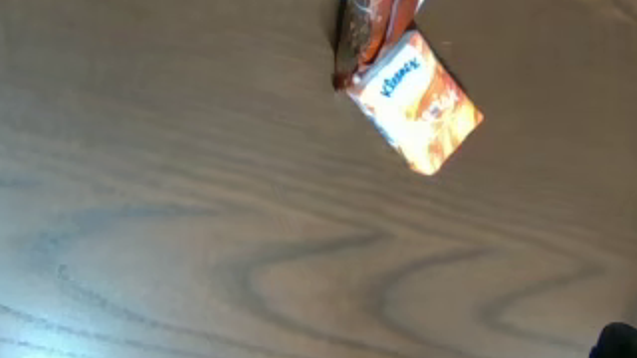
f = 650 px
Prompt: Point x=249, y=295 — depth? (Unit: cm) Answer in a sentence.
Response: That's 39.2cm.

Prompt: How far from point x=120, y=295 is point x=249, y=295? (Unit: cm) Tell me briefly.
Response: Straight line: 7.6cm.

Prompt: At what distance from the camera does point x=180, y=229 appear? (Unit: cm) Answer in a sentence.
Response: The depth is 36.5cm.

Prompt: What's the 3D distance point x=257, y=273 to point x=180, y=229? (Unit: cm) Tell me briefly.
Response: Around 5.6cm.

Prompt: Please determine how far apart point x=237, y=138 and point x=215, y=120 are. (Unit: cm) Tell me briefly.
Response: About 1.7cm, straight-line.

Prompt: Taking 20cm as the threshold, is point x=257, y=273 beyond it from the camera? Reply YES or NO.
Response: YES

